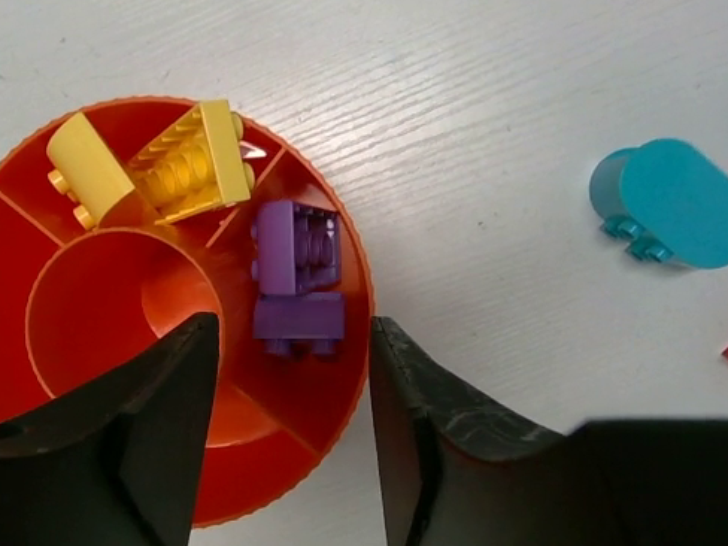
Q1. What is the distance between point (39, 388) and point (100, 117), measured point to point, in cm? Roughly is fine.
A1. roughly 11 centimeters

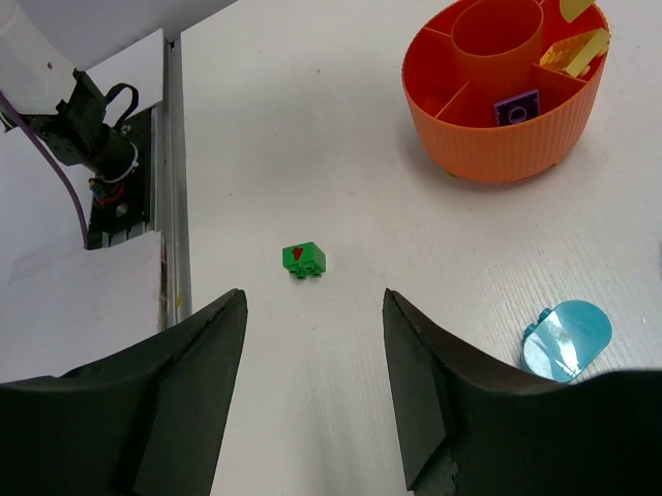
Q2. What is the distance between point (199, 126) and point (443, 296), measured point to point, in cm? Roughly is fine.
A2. roughly 42 centimeters

